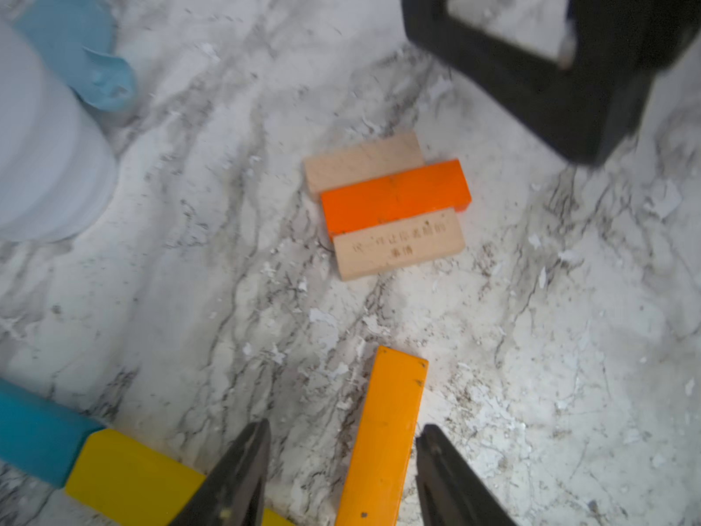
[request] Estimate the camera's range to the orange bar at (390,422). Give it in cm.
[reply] Roughly 15.4 cm from the viewpoint.
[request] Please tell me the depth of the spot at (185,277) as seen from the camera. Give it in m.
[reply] Its depth is about 0.194 m.
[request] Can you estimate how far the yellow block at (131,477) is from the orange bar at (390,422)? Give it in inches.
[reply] roughly 5.4 in
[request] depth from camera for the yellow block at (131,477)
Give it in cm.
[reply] Roughly 14.5 cm from the viewpoint.
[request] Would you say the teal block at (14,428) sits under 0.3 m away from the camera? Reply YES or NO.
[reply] YES.
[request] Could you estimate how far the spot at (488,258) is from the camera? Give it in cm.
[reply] About 18.7 cm from the camera.
